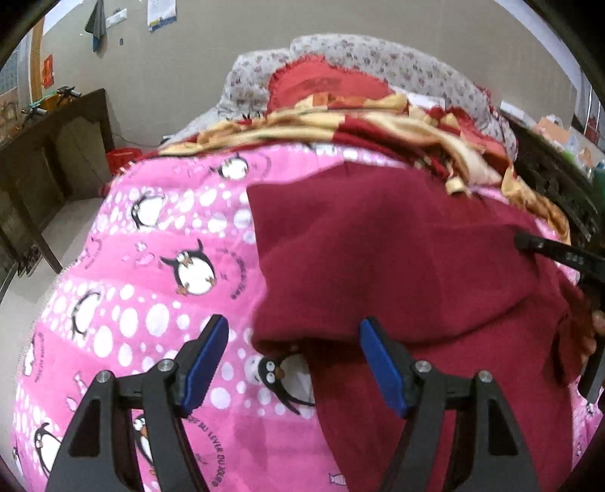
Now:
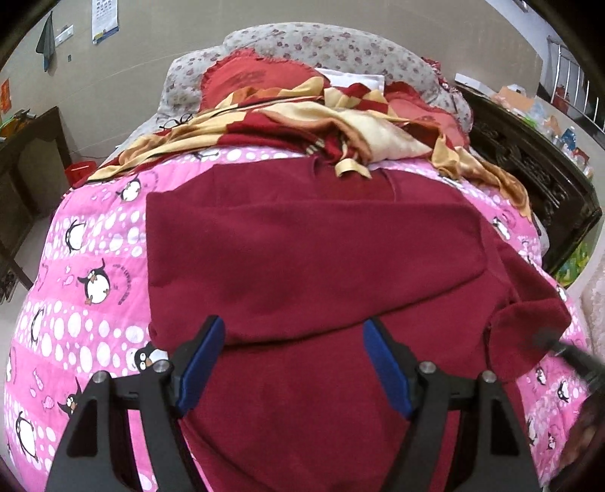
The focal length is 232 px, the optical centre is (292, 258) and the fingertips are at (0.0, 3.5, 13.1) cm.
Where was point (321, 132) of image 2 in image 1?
[425, 148]
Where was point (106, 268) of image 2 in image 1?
[205, 252]
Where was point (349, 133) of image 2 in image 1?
[453, 155]
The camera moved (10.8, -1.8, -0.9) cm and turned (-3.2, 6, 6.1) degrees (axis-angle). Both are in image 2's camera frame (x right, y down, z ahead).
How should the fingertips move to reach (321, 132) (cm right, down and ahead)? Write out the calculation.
Same point in image 1: (425, 148)
Lens distortion: too large to triangulate
Depth by eye ≈ 28.9 cm
Right of the camera ≈ 4.1 cm
Down from the camera ≈ -17.7 cm
Offset = (right, down, depth) - fingertips = (4.1, -17.7, 28.9) - (0.0, 3.5, 13.1) = (4.1, -21.2, 15.8) cm
Between the fingers? no
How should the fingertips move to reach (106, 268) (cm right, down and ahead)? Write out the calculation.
Same point in image 1: (205, 252)
Lens distortion: too large to triangulate
Depth by eye ≈ 19.3 cm
Right of the camera ≈ -20.4 cm
Down from the camera ≈ 1.1 cm
Offset = (right, down, depth) - fingertips = (-20.4, 1.1, 19.3) - (0.0, 3.5, 13.1) = (-20.4, -2.4, 6.2) cm
Between the fingers? no
